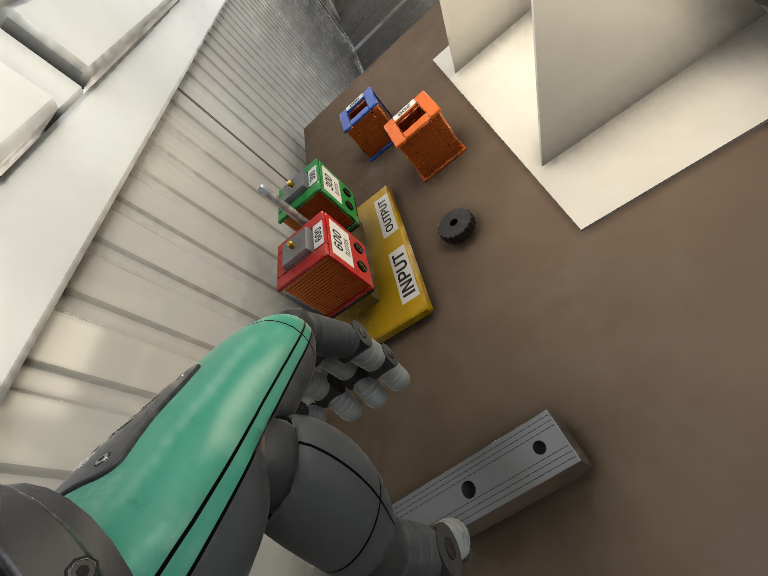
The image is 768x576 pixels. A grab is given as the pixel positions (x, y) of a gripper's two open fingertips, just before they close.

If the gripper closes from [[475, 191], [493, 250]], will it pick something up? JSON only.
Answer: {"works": false, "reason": "slips"}

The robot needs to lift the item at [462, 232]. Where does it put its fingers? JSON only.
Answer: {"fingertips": [[436, 249], [485, 209]]}

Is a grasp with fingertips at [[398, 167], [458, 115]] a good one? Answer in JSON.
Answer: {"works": true}

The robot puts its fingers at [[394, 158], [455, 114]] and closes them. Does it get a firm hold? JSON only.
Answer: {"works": true}

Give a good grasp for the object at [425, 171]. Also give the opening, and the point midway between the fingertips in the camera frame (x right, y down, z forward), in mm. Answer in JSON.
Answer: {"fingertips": [[397, 161], [453, 113]], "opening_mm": 79, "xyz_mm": [46, -170, 420]}

